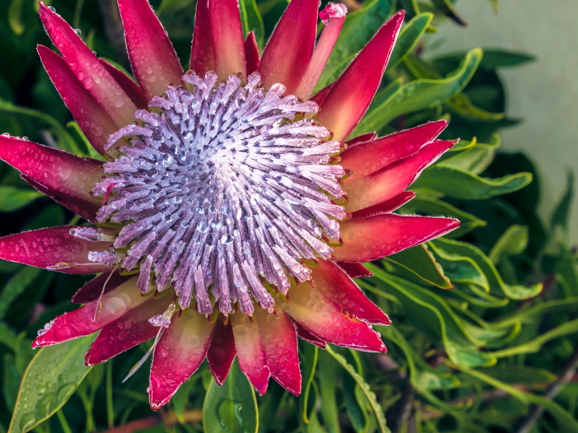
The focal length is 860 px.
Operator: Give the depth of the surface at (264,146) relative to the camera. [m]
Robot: 0.301 metres
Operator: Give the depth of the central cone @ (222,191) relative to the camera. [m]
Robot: 0.293 metres
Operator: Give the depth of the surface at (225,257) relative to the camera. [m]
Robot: 0.301 metres
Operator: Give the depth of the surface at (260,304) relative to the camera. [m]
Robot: 0.302 metres
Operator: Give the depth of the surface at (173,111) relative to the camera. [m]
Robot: 0.304 metres
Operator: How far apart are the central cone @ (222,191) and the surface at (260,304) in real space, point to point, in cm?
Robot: 4.2 centimetres
